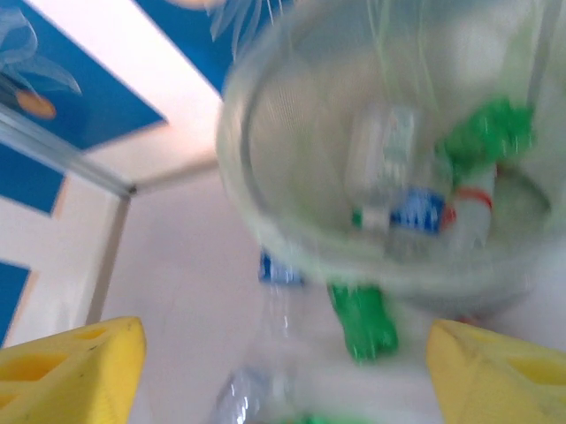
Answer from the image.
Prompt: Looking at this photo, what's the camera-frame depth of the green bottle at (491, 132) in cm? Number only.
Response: 33.8

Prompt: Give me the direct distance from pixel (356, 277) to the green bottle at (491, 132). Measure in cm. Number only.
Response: 25.1

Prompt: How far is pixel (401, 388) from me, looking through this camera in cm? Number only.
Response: 37.8

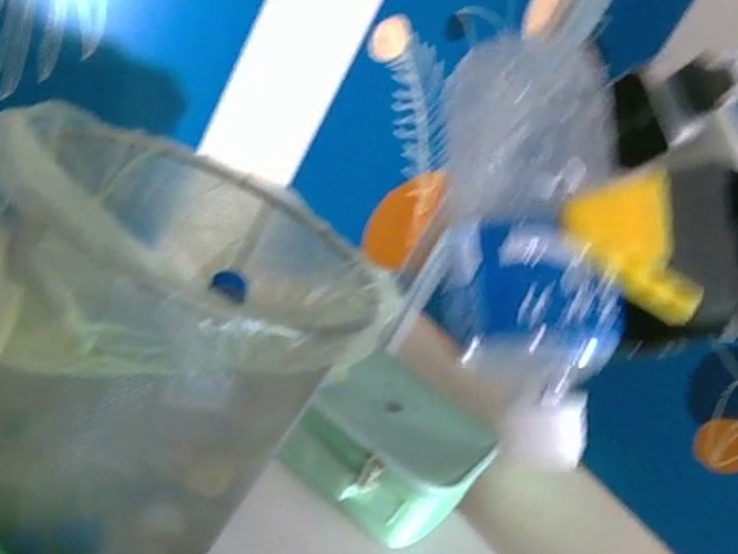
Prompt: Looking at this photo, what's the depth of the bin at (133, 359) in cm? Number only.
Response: 42.8

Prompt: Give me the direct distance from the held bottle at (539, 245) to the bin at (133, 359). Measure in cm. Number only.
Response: 25.9

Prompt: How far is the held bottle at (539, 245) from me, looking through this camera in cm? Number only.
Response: 26.6

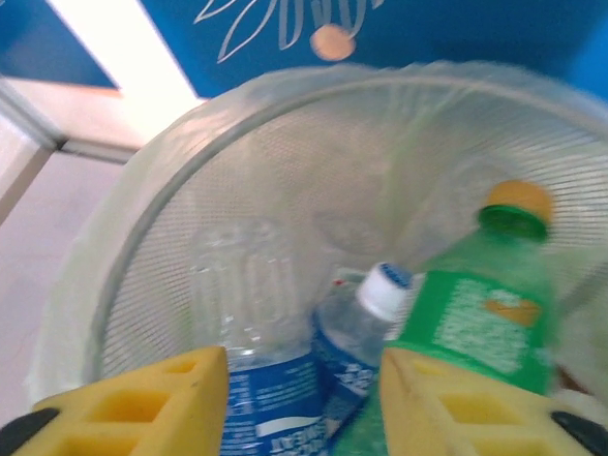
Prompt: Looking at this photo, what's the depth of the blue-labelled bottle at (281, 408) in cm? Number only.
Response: 18.8

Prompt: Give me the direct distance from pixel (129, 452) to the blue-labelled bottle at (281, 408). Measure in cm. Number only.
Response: 14.0

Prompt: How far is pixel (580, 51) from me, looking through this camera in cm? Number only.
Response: 26.9

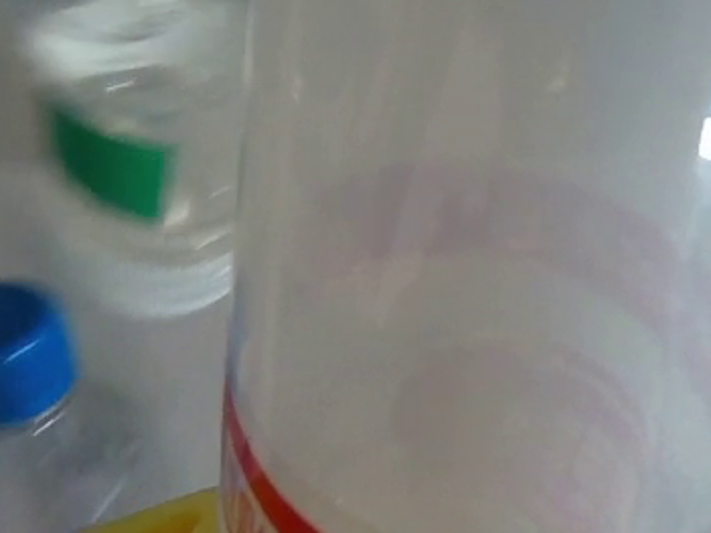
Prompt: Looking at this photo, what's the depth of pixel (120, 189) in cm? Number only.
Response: 13.1

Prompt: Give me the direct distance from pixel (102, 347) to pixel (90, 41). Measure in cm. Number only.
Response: 9.3

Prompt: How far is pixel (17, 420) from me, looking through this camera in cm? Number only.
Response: 19.1

